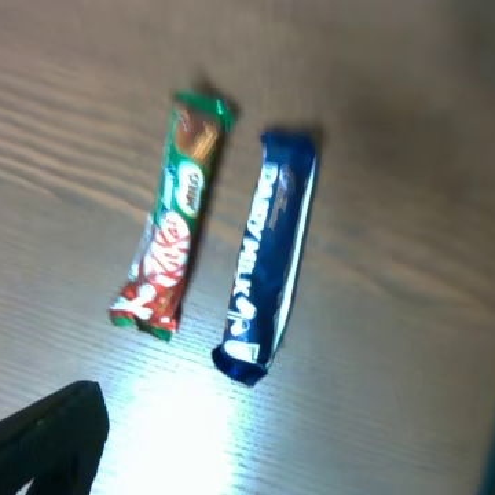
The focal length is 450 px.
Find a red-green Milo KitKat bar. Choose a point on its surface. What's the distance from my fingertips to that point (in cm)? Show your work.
Where the fingertips would meet: at (302, 406), depth ≈ 9.5 cm
Red-green Milo KitKat bar: at (146, 307), depth ≈ 25.0 cm
Ahead = object depth - fingertip depth = 25.0 - 9.5 = 15.5 cm
Right of the fingertips ≈ -8.9 cm
Down from the fingertips ≈ -0.1 cm
Straight-line distance = √(ahead² + right² + down²) = √(15.5² + (-8.9)² + (-0.1)²) = 17.9 cm
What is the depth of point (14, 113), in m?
0.272
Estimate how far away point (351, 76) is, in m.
0.273
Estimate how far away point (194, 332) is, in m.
0.274
